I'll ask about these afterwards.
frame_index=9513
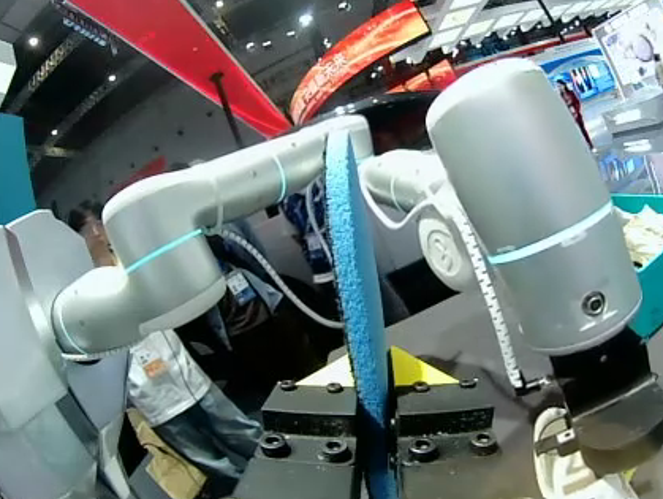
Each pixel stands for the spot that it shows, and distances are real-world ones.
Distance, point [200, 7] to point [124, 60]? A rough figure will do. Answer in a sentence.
It's about 6 ft.
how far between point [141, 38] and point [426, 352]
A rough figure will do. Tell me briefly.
20 ft
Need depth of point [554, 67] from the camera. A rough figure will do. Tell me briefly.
Somewhere near 17 ft.
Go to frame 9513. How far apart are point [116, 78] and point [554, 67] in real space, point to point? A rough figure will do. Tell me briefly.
roughly 29 ft
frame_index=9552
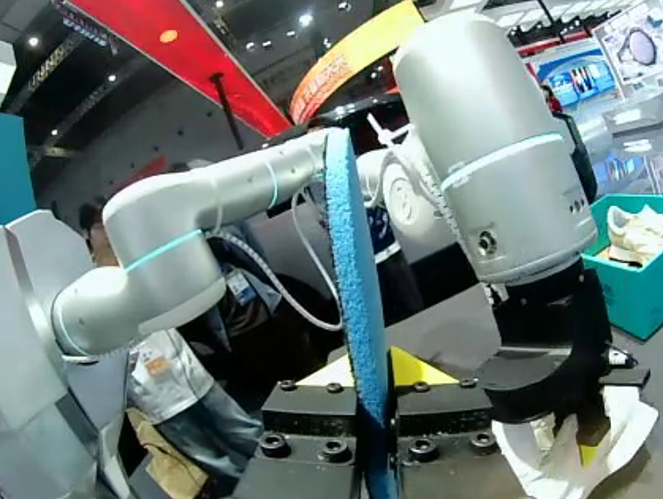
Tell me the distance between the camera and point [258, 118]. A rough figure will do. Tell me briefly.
20 ft, roughly.
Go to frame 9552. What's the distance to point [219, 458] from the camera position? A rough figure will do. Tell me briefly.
4 ft, roughly.
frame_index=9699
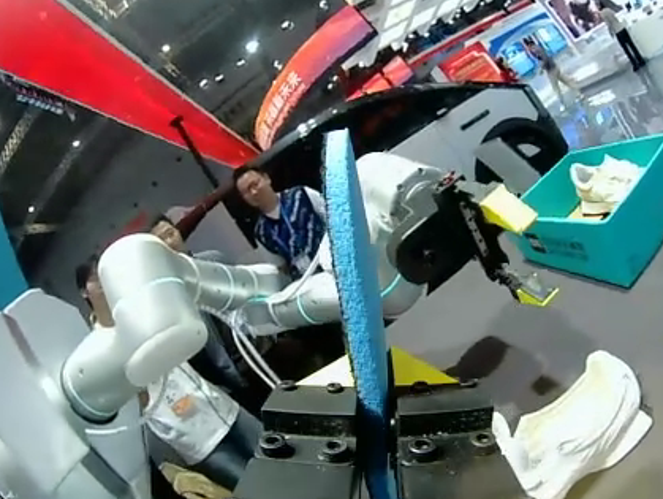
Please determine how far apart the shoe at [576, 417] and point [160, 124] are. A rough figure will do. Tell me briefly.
Around 23 ft, point to point.
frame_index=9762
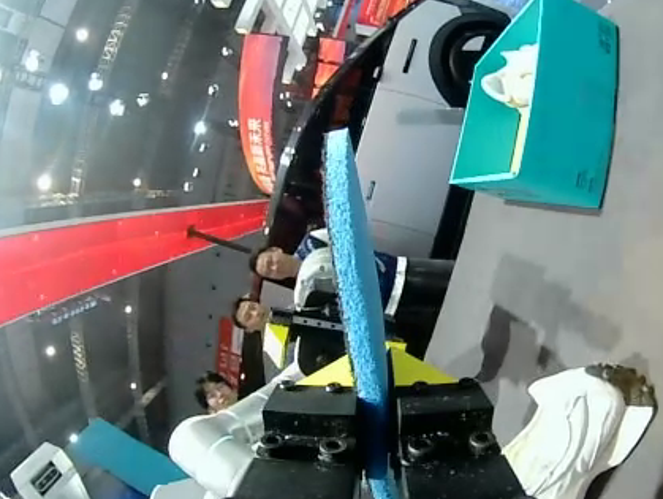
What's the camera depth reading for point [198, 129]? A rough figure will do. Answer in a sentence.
It's 20 ft away.
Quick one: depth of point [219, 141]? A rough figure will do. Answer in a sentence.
It's 21 ft away.
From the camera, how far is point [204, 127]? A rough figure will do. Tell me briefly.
About 20 ft.
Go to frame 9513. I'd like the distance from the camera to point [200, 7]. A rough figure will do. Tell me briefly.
14 ft or so.
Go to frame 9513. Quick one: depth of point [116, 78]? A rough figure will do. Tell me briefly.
16 ft, roughly.
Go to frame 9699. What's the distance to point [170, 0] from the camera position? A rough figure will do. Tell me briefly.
Somewhere near 12 ft.
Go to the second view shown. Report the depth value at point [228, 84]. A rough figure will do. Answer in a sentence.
Its depth is about 19 ft.
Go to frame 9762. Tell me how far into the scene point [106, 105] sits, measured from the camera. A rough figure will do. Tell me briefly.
Roughly 14 ft from the viewpoint.
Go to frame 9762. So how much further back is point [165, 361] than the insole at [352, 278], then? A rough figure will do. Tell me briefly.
Roughly 22 ft farther from the camera.
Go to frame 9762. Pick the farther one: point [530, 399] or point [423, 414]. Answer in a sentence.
Point [530, 399] is farther.
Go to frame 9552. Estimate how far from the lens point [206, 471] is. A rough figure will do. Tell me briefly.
About 4 ft.
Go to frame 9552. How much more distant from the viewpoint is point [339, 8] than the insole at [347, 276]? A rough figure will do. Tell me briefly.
Estimated 17 ft.
